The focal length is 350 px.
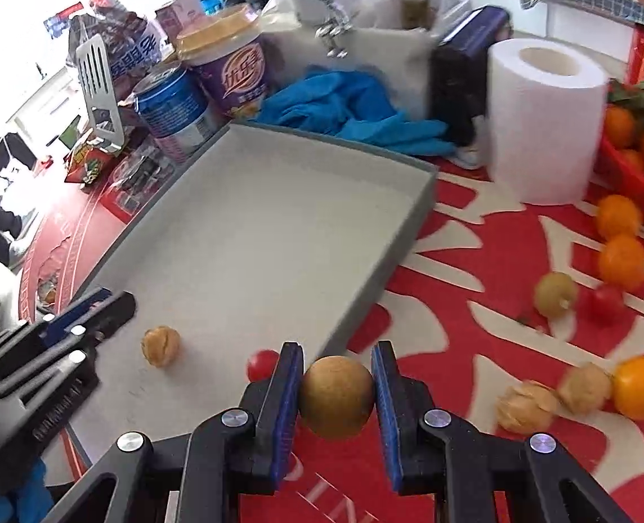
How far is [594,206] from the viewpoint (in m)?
0.198

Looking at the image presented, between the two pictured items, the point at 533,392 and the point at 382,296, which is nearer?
the point at 533,392

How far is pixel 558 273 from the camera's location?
0.526 ft

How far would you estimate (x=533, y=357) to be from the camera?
16.1 cm

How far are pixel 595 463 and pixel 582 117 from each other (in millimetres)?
196

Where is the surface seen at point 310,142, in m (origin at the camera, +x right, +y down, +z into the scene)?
(-0.009, -0.093, 0.260)

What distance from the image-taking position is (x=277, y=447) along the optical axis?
71 mm

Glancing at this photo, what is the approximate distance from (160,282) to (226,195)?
0.095 meters

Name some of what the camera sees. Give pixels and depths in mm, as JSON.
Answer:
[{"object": "tomato", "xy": [604, 304], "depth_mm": 148}, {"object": "green-yellow fruit", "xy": [556, 295], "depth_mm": 155}, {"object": "round brown longan-like fruit", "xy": [338, 403], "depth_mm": 98}, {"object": "husked yellow fruit", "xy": [160, 346], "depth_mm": 201}, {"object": "paper roll", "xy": [545, 119], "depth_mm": 161}]

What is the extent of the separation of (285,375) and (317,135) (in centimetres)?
20.6

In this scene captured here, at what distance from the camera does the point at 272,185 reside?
287 mm

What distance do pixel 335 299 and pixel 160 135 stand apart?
0.718 feet

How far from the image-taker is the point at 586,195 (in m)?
0.205

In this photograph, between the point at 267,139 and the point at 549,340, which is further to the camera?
the point at 267,139

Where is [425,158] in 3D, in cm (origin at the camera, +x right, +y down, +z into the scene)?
(8.3, -8.4, 26.4)

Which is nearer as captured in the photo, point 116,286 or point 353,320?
point 353,320

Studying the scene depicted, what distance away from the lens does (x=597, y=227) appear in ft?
0.590

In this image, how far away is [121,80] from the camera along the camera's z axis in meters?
0.367
